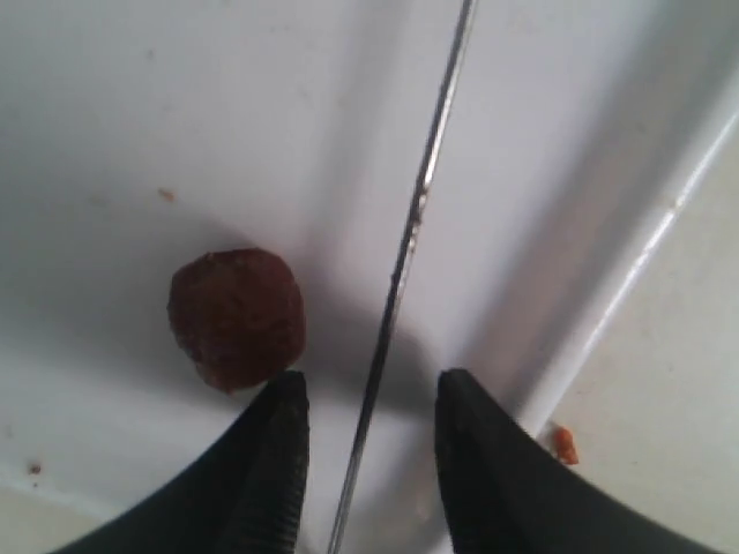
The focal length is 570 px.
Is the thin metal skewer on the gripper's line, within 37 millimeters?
nope

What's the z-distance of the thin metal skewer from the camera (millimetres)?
104 millimeters

